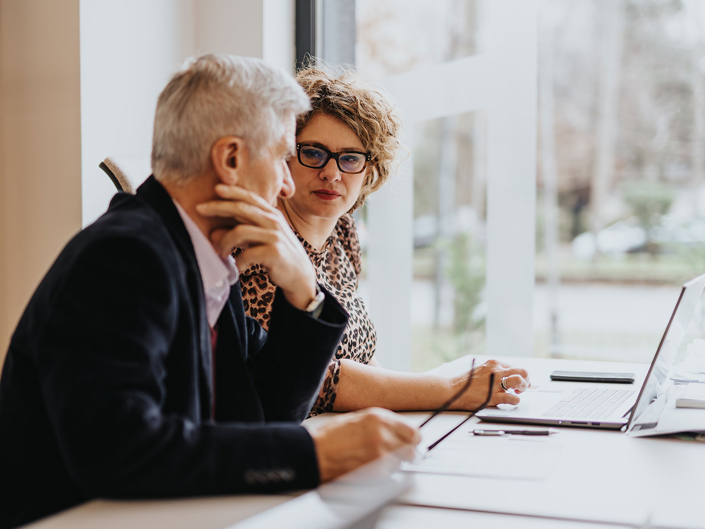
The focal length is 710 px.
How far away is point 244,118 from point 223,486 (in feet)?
1.63

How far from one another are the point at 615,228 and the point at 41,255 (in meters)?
2.92

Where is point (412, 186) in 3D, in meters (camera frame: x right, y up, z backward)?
(0.26, 0.34, -3.12)

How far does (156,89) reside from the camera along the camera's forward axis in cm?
251

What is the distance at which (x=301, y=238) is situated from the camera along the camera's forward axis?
5.65 ft

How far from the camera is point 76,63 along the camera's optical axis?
86.4 inches

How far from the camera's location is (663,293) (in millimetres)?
3497

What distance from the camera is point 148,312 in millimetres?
821

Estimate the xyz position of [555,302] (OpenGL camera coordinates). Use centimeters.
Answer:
(111, -21, -387)

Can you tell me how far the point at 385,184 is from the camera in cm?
204

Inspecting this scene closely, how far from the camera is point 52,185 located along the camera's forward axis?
229cm

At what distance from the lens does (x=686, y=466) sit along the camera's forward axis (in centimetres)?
106

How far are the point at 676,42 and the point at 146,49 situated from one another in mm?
2020

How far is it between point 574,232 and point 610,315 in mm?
629

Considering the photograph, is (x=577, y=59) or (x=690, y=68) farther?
(x=577, y=59)

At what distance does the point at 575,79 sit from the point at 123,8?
2.42 meters

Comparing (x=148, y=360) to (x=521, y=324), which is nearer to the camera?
(x=148, y=360)

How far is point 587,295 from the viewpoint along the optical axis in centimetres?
392

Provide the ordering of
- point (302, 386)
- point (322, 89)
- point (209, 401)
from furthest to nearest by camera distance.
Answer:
point (322, 89) → point (302, 386) → point (209, 401)

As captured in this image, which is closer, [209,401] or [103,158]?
[209,401]

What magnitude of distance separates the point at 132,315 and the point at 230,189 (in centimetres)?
27

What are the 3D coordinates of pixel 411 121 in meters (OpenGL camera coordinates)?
(0.24, 0.59, -2.92)

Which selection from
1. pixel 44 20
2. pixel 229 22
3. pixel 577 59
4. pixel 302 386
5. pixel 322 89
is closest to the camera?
pixel 302 386
